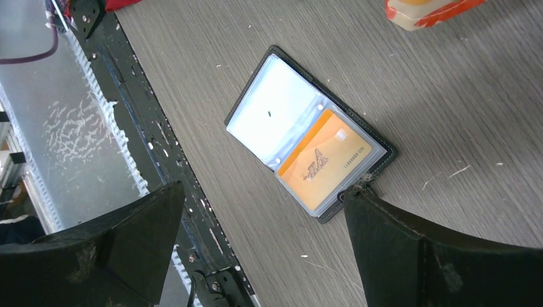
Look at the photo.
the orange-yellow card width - 2.1 inches
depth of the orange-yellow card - 9.9 inches
